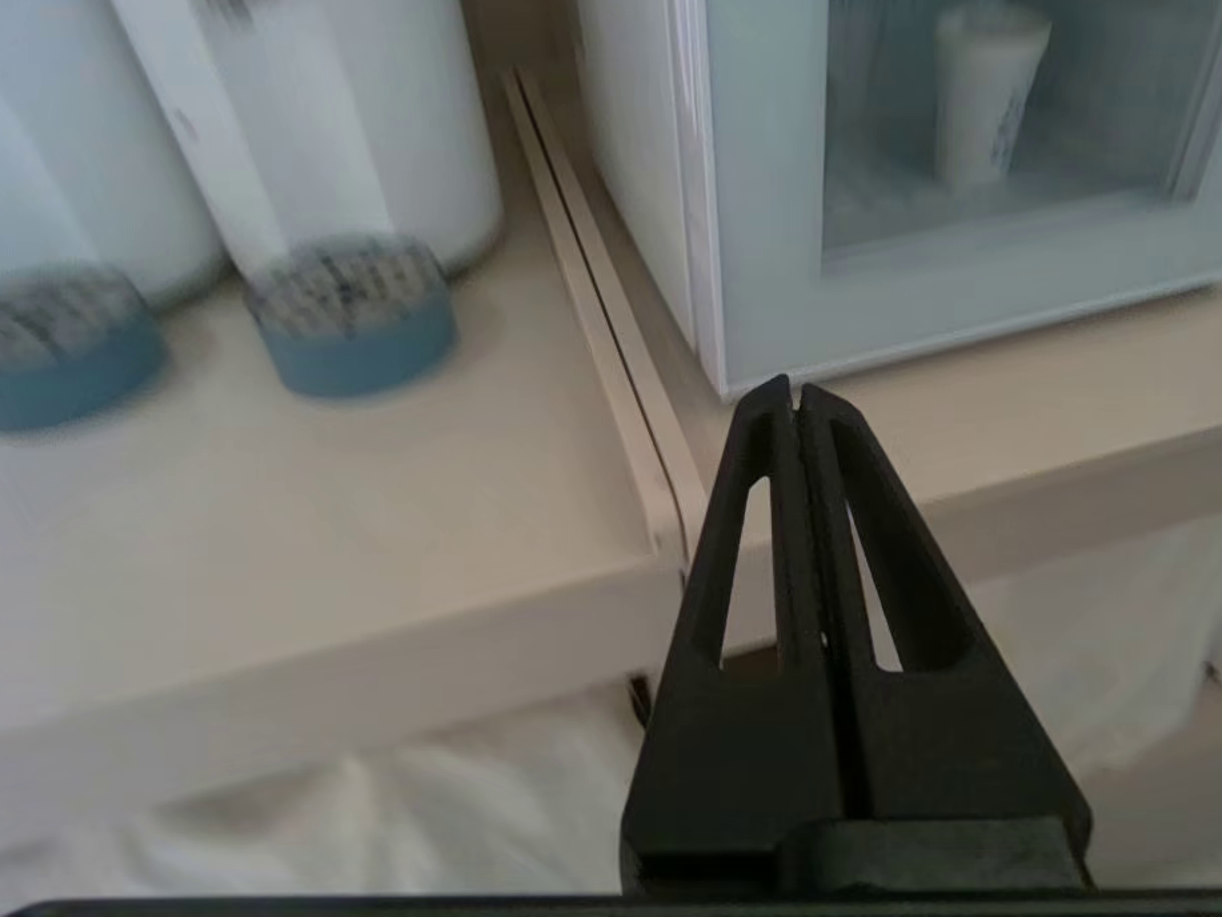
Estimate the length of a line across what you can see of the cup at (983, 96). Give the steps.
Real span ≈ 6.1 cm
Endpoints: (936, 81), (1024, 110)
Span in pixels = √((1024 - 936)² + (110 - 81)²) = 93 px
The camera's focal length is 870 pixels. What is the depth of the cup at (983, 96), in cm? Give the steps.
Distance = focal length · real span / span in pixels = 870 · 6.1 / 93 = 57.1 cm
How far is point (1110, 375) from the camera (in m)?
0.533
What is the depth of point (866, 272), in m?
0.487
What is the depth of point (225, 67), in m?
0.507
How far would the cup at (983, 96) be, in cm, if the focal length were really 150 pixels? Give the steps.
Distance = focal length · real span / span in pixels = 150 · 6.1 / 93 = 9.8 cm
